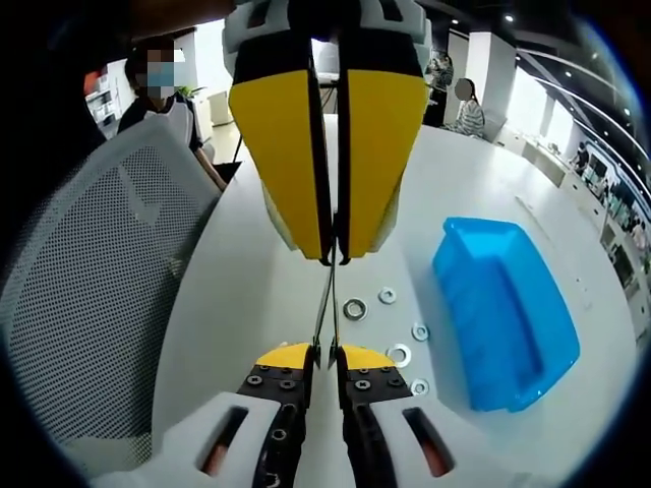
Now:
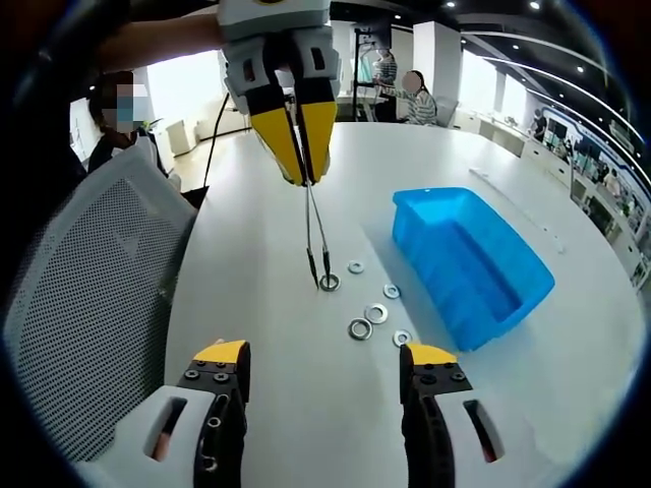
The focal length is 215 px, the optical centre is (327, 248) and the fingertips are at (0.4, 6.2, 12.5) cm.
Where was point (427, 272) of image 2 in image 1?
[462, 316]
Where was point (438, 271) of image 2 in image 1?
[474, 317]
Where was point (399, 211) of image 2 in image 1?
[446, 239]
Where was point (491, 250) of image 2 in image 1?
[528, 299]
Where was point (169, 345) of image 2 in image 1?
[168, 338]
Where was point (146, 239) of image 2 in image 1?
[165, 212]
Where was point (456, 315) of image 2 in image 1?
[481, 372]
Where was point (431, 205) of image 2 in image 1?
[481, 238]
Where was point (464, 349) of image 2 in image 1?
[476, 408]
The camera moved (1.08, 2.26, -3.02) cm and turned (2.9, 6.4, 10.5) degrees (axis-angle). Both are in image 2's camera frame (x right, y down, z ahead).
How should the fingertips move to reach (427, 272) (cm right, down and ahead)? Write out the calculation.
Match in image 1: (462, 316)
Lens distortion: too large to triangulate
Depth ≈ 17.7 cm
Right of the camera ≈ 9.0 cm
Down from the camera ≈ 2.2 cm
From the fingertips = (right, down, depth) − fingertips = (9.0, 2.2, 17.7) − (0.4, 6.2, 12.5) = (8.6, -4.0, 5.2) cm
Between the fingers? no
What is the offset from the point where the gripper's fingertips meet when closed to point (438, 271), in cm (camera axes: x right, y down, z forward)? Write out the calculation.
Match in image 1: (474, 317)
Lens distortion: too large to triangulate
Depth ≈ 15.9 cm
Right of the camera ≈ 9.2 cm
Down from the camera ≈ 1.9 cm
From the fingertips = (right, down, depth) − fingertips = (9.2, 1.9, 15.9) − (0.4, 6.2, 12.5) = (8.8, -4.3, 3.4) cm
Between the fingers? no
